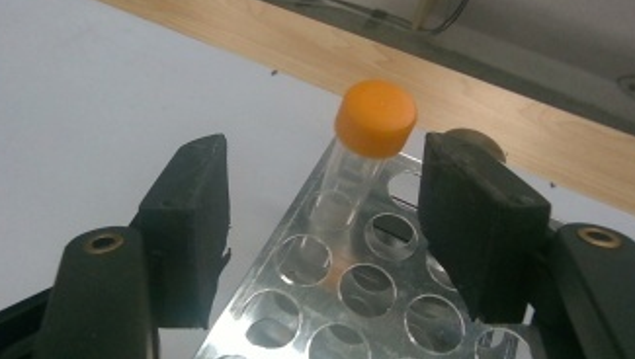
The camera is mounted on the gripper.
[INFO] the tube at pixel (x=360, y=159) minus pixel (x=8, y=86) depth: -5.9 inches.
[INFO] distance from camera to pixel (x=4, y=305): 7.6 inches.
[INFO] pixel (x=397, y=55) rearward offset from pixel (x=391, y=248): 8.6 inches.
